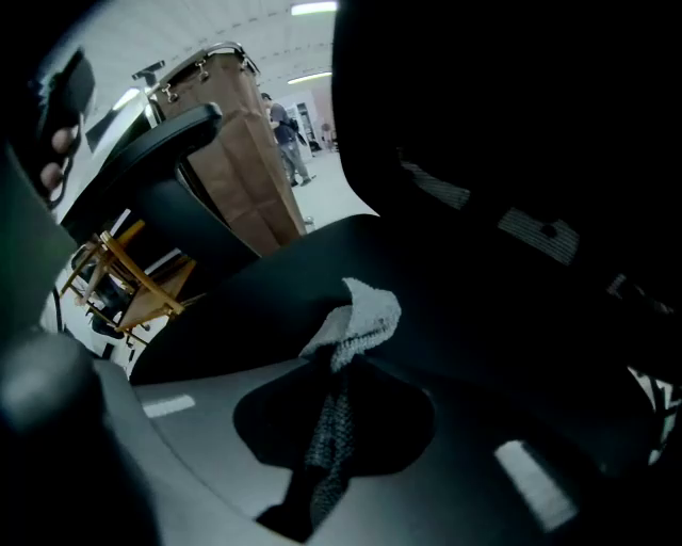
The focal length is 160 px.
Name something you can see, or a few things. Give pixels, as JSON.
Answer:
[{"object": "chair seat", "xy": [246, 303]}, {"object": "white cloth", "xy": [364, 312]}]

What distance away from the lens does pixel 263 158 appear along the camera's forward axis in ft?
1.53

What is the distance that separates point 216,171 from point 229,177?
0.05 m

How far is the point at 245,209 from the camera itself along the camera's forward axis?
0.57 meters

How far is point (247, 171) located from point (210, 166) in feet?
0.45

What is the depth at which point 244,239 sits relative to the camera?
63.8 centimetres

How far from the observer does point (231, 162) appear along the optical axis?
16.95 inches

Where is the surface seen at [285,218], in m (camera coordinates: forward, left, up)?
(0.648, 0.241, 0.240)

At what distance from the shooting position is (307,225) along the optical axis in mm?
1068

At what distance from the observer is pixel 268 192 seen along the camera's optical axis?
1.812 feet

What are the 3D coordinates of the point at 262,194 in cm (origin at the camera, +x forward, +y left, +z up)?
(55.3, 30.6, 30.9)

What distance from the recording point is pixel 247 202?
554 millimetres

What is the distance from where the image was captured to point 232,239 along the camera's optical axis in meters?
0.19
